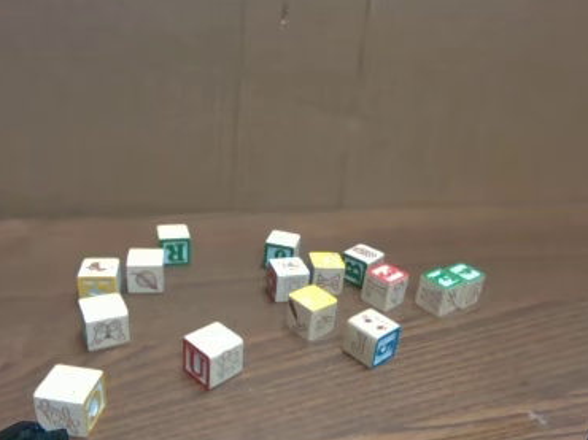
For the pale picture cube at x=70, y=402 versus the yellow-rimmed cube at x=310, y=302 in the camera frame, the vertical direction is down.
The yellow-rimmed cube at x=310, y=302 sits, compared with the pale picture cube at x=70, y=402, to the right in the photo.
